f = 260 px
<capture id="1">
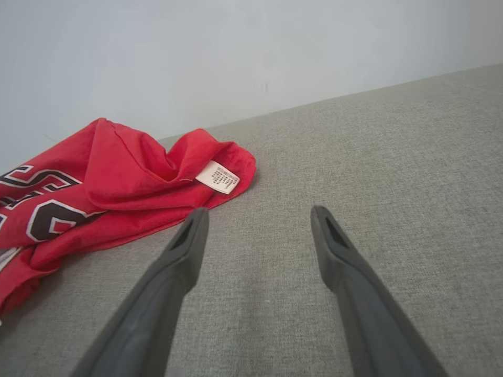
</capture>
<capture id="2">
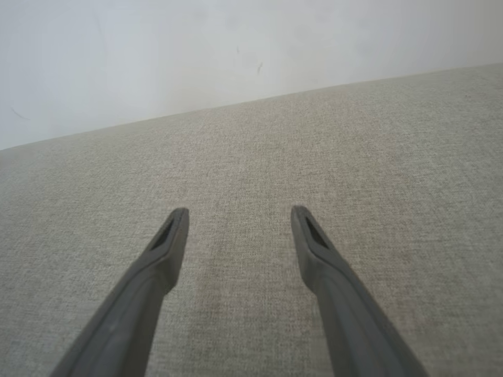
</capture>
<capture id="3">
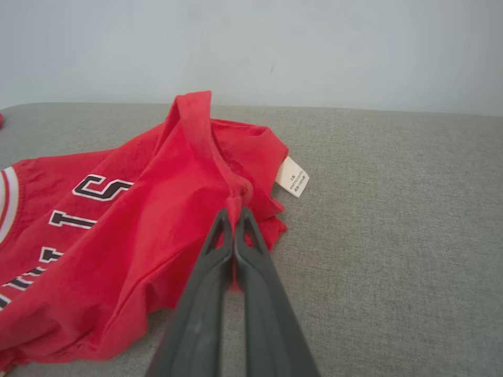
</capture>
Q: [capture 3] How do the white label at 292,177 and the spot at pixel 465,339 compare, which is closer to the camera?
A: Going with the spot at pixel 465,339.
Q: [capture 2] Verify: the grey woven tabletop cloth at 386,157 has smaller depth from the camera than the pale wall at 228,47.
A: Yes
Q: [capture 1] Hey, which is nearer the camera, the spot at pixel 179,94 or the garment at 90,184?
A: Closer: the garment at 90,184
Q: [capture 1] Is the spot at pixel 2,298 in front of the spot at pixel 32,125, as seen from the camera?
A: Yes
